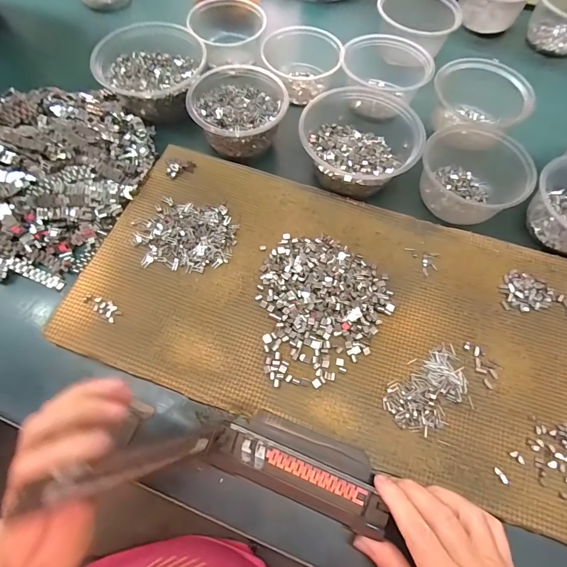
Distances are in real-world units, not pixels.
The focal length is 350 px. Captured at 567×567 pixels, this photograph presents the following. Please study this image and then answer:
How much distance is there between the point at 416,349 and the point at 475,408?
70 mm

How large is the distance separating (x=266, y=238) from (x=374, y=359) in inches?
6.61

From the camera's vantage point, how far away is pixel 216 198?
40.7 cm

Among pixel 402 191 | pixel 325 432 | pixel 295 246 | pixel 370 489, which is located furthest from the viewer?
pixel 402 191

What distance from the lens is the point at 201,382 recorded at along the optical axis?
1.047ft

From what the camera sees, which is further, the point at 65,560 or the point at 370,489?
the point at 370,489

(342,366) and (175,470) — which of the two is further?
(342,366)

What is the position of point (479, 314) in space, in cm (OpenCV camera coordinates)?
(19.7, 3.1, 35.3)

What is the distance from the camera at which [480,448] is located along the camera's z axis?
0.302m

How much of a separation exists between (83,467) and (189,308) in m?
0.178

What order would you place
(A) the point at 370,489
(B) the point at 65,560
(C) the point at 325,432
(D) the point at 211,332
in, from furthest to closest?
(D) the point at 211,332
(C) the point at 325,432
(A) the point at 370,489
(B) the point at 65,560

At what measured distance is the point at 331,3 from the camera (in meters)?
0.585

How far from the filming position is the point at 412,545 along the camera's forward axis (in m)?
0.244

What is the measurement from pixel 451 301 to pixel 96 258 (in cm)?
37.3

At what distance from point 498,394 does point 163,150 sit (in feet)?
1.483

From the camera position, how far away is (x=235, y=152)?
0.418 meters

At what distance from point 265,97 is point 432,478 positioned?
43.8cm

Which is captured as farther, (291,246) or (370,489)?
(291,246)

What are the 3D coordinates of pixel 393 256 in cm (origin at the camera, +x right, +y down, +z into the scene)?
(11.9, -2.9, 38.2)

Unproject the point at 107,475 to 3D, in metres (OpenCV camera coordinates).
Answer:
(-0.101, 0.110, 0.202)

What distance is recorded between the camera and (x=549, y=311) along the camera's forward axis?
35.4 centimetres

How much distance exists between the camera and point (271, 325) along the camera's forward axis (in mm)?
343

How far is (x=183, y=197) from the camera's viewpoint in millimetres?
405
